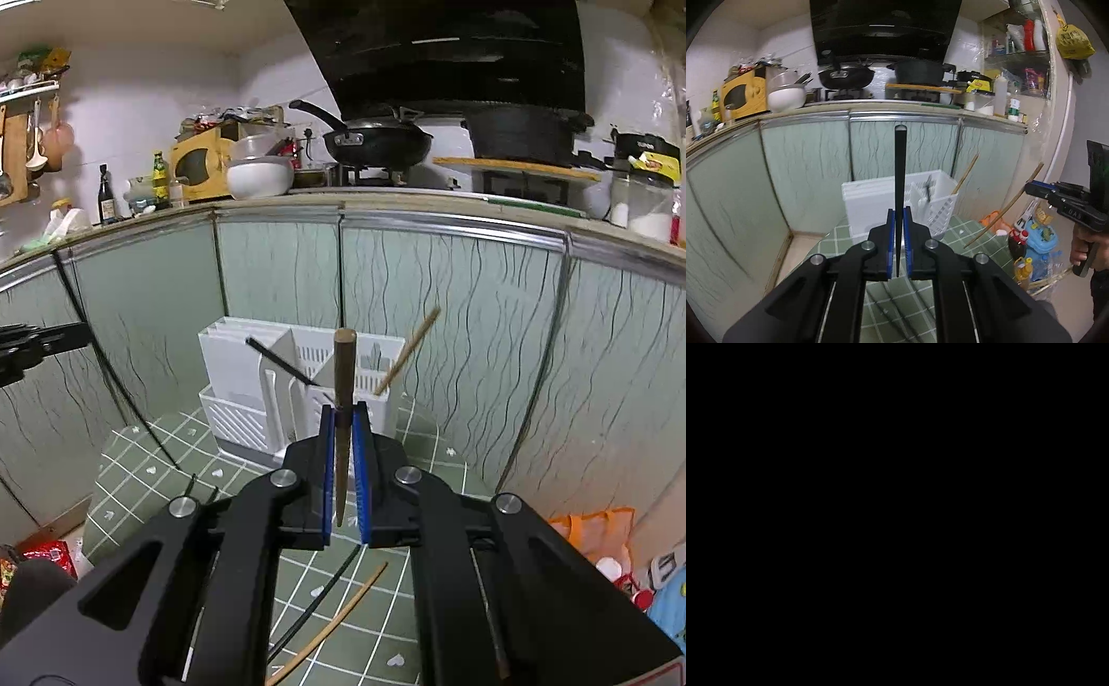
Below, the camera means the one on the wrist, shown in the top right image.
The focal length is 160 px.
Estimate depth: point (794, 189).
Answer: 689 mm
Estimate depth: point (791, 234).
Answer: 821 mm
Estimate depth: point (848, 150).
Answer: 637 mm
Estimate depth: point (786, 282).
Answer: 46 mm
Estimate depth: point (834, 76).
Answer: 637 mm
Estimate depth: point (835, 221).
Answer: 803 mm
